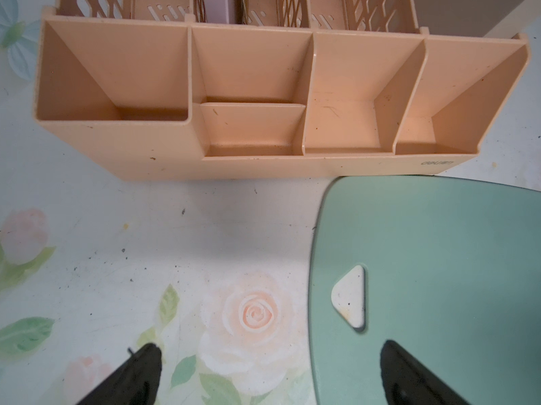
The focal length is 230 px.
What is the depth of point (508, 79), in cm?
18.1
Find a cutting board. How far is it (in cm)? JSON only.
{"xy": [469, 252], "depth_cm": 24.0}
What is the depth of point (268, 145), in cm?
21.3
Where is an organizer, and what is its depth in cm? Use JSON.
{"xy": [321, 93], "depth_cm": 20.6}
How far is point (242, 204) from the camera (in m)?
0.221
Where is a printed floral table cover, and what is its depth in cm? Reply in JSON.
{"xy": [97, 265], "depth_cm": 19.8}
